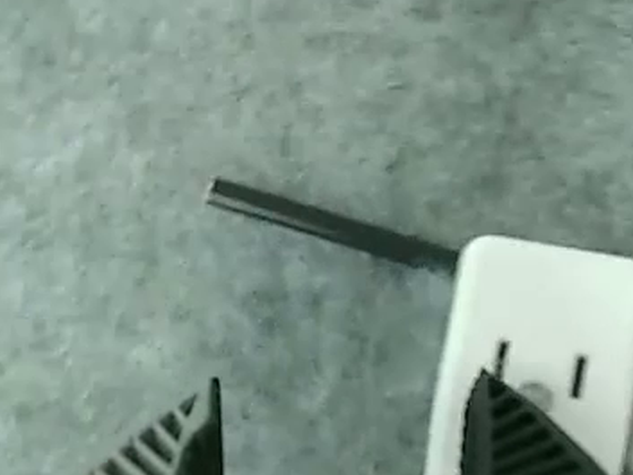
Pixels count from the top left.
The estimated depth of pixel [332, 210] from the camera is 162 millimetres.
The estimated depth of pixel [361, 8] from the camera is 173 millimetres.
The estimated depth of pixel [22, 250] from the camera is 166 millimetres.
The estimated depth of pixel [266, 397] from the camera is 154 millimetres.
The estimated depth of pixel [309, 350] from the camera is 156 millimetres.
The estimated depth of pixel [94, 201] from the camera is 167 millimetres.
